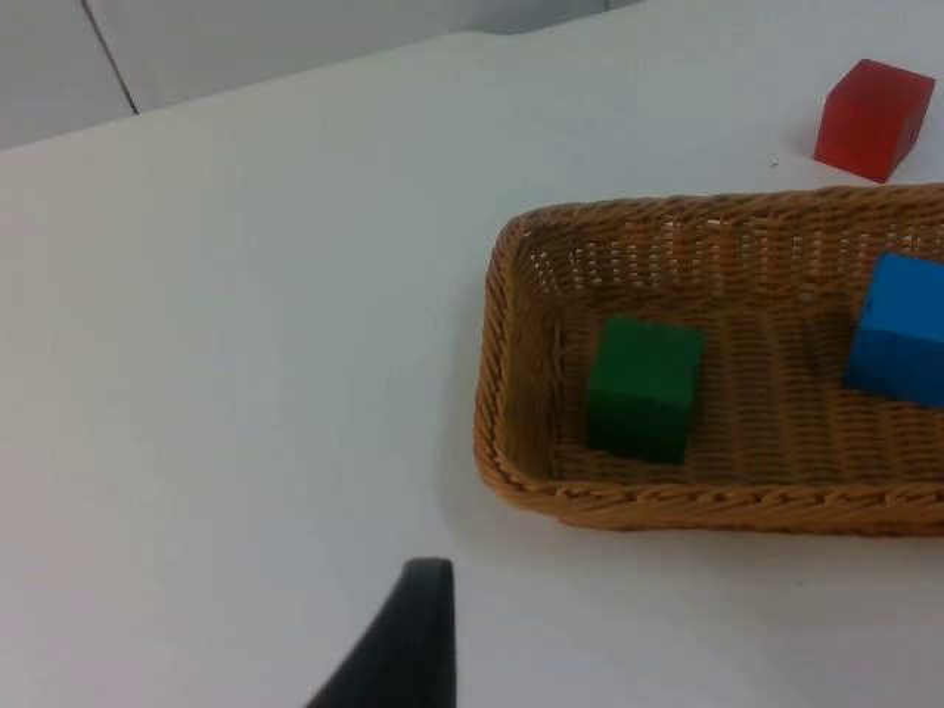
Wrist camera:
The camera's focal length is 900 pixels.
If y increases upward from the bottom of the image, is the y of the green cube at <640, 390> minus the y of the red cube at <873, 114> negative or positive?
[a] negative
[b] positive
a
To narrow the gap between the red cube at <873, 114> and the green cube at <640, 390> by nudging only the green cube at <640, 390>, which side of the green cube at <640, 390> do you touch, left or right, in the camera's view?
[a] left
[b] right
a
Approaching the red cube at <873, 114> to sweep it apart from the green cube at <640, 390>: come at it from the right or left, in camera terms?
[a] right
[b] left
b
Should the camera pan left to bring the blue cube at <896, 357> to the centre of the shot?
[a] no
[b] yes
a
